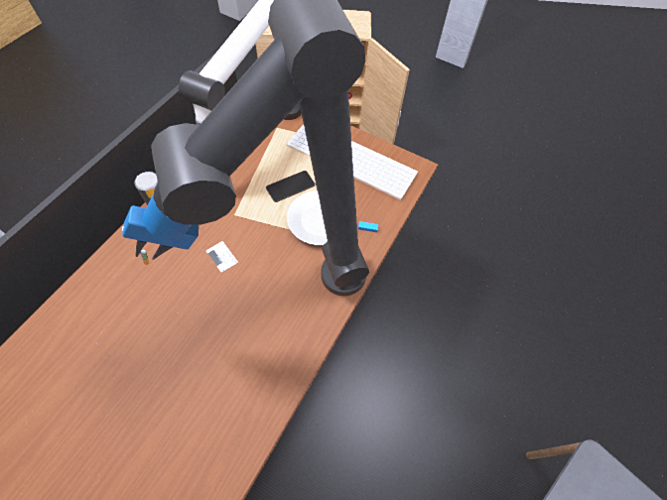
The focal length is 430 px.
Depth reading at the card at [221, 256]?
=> About 1.25 meters
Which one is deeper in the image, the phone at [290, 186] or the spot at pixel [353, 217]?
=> The phone at [290, 186]
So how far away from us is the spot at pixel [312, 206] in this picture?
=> About 1.34 meters
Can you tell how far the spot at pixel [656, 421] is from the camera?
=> About 1.83 meters
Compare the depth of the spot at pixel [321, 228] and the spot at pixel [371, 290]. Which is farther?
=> The spot at pixel [371, 290]
